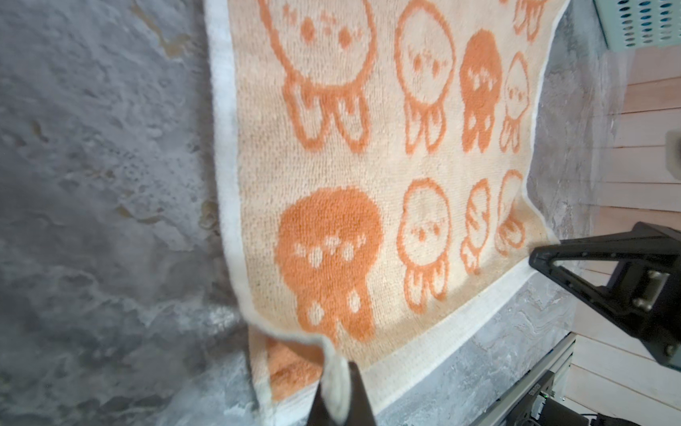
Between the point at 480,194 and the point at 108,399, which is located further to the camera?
the point at 480,194

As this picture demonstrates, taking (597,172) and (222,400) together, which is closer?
(222,400)

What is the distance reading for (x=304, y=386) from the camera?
11.3 cm

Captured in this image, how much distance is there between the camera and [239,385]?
3.95 inches

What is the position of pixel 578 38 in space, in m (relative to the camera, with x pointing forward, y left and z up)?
(0.297, -0.255, 0.174)

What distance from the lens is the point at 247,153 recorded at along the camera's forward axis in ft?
0.288

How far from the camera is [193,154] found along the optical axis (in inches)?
3.24

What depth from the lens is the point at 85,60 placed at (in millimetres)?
66

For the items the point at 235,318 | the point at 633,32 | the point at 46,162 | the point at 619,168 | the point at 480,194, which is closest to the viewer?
the point at 46,162

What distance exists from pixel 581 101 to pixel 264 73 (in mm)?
423

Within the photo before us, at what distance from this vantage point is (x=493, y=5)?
0.168m

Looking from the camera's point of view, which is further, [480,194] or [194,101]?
[480,194]

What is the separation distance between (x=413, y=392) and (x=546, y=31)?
280mm

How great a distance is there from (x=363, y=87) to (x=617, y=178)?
754 millimetres

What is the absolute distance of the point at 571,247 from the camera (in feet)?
0.675

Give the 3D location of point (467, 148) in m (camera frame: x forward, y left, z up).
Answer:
(0.169, -0.078, 0.037)

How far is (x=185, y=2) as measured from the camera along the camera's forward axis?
0.077 m

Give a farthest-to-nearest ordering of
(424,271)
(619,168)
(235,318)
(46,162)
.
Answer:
1. (619,168)
2. (424,271)
3. (235,318)
4. (46,162)

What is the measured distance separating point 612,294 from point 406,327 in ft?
0.605

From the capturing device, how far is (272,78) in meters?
0.089

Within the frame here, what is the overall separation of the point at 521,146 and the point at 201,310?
251 mm

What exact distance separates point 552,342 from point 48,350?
625 mm

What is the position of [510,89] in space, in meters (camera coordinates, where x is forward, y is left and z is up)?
(0.199, -0.124, 0.083)
